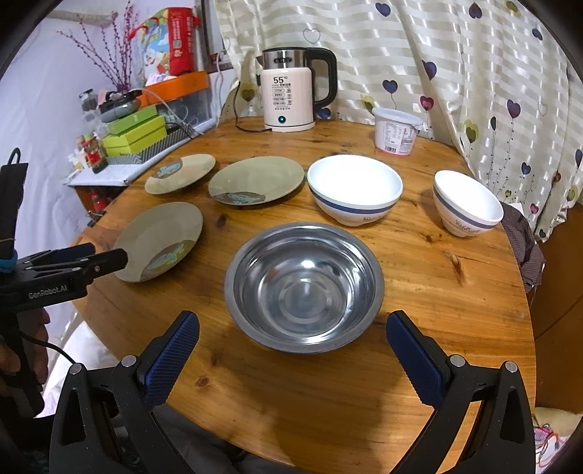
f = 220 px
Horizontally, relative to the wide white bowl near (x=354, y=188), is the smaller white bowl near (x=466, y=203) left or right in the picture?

right

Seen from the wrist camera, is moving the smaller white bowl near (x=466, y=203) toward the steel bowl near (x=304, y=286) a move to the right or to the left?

left

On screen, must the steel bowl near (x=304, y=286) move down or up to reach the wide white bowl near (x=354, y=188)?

up

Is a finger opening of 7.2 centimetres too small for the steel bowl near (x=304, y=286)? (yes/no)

Yes

